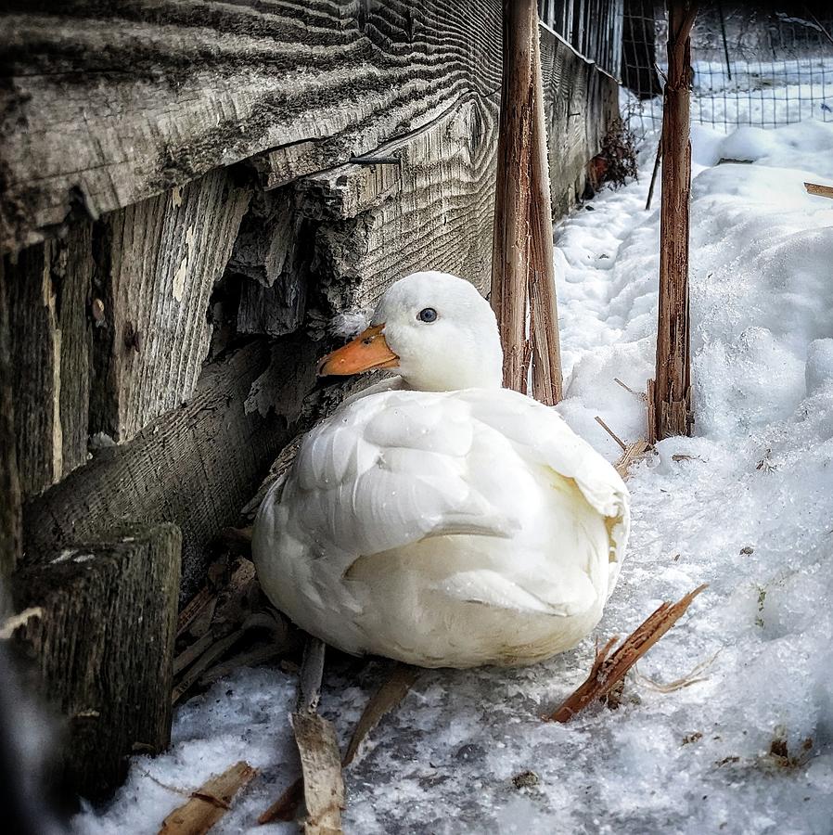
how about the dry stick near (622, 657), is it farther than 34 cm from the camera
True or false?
true

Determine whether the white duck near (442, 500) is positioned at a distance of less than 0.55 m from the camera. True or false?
false

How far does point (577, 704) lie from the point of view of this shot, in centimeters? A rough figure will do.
84

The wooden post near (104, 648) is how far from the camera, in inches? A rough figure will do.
29

